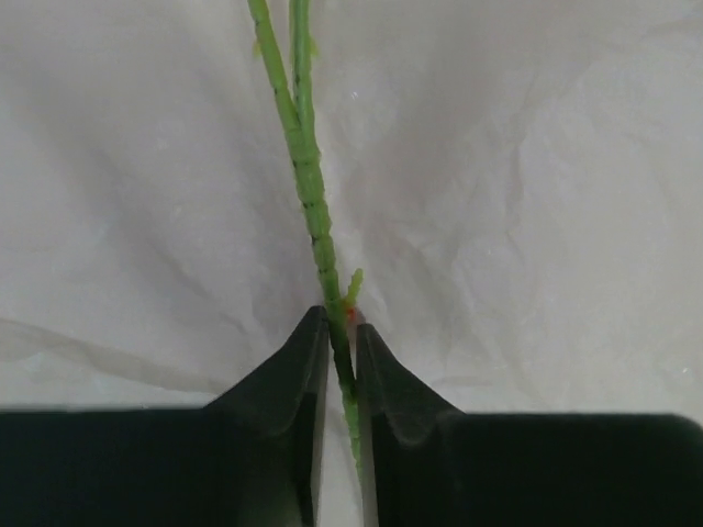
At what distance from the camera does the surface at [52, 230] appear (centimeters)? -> 13.7 centimeters
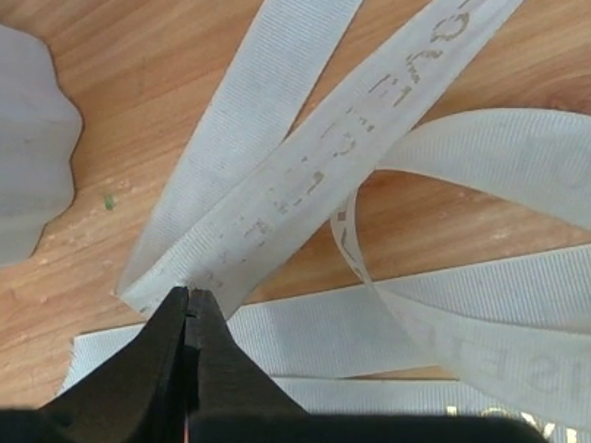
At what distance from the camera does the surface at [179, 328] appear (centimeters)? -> 11.2 centimeters
